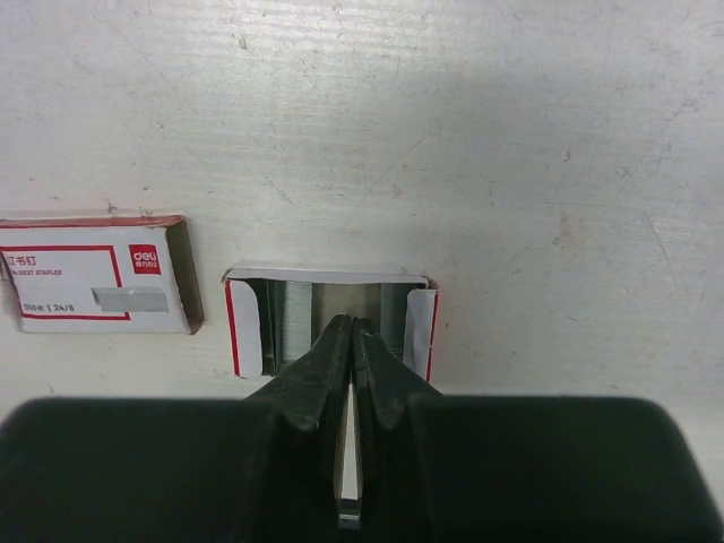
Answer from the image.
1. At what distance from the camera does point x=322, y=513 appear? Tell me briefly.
Close to 6.3 centimetres.
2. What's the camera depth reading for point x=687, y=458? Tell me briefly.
About 3.1 centimetres.
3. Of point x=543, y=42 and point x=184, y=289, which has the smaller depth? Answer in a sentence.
I'd say point x=543, y=42.
